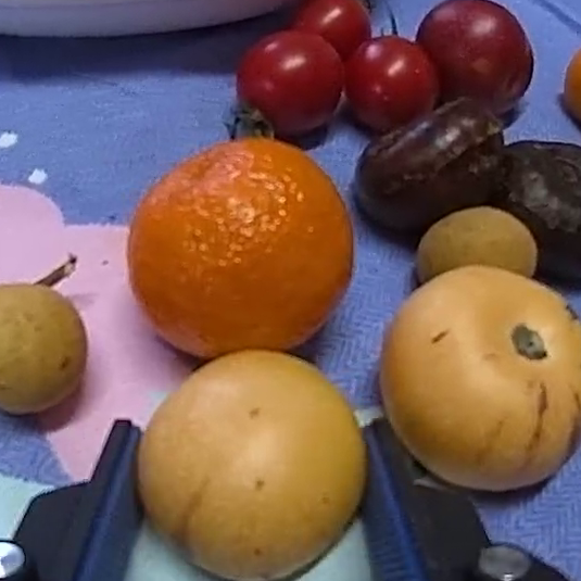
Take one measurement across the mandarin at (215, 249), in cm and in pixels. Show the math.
True size ~ 4.3 cm
Endpoints: (128, 259), (352, 234)
Size in the image = sqrt((352 - 128)**2 + (259 - 234)**2) = 225 px
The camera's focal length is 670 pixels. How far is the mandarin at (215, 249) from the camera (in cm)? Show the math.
Depth = focal length * true size / size in the image = 670 * 4.3 / 225 = 12.8 cm
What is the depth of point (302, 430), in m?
0.102
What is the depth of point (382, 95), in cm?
18.4
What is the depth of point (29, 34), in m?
0.193
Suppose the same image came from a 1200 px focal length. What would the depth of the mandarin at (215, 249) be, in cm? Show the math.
Depth = focal length * true size / size in the image = 1200 * 4.3 / 225 = 22.9 cm
